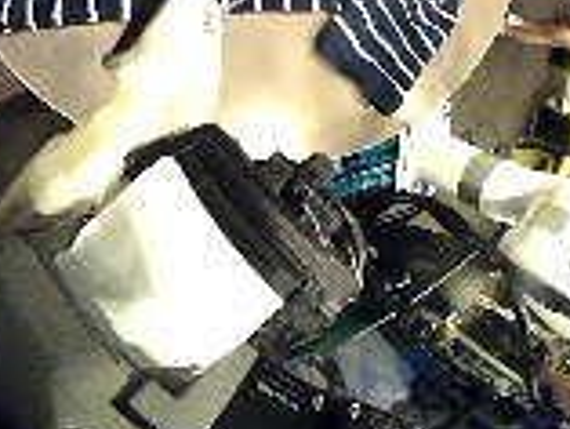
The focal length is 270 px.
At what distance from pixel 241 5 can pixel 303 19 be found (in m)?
0.06

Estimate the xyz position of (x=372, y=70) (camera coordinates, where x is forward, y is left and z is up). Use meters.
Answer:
(0.262, -0.093, 0.151)

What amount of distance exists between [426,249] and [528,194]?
0.616 feet

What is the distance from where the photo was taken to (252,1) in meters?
0.19

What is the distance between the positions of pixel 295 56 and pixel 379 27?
0.11 m

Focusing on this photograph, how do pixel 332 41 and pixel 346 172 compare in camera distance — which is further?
pixel 346 172

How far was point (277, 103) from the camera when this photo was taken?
26.6 cm

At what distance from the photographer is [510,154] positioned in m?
2.13

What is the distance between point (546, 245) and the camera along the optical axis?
0.24 metres

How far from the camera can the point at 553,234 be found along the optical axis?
23.6 cm

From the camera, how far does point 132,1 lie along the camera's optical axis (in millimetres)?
166

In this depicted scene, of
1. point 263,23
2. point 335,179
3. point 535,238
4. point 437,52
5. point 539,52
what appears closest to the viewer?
point 263,23

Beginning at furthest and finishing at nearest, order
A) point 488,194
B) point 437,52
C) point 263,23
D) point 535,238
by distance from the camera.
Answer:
1. point 488,194
2. point 437,52
3. point 535,238
4. point 263,23

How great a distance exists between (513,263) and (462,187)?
151mm

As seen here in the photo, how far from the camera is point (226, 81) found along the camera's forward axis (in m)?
0.24

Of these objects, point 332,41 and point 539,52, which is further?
point 539,52

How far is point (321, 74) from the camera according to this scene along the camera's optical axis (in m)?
0.26

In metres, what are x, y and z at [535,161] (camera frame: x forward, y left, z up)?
(1.975, -2.316, 0.223)

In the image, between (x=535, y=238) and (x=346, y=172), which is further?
(x=346, y=172)

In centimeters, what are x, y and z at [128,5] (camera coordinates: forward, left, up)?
(16.7, 13.8, 14.3)

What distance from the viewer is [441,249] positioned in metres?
0.43

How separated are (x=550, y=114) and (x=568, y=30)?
5.965ft

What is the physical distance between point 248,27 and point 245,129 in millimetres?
100
